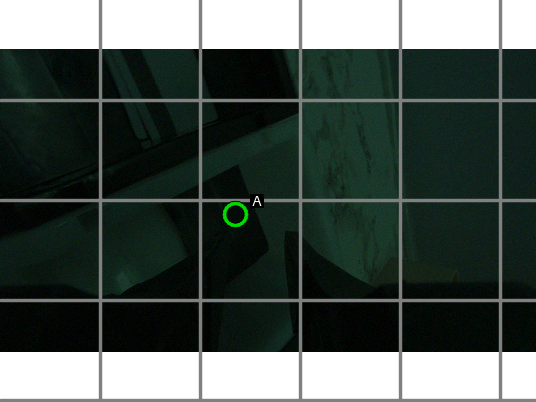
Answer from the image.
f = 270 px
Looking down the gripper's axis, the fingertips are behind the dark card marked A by 5.1cm.
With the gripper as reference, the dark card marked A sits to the left.
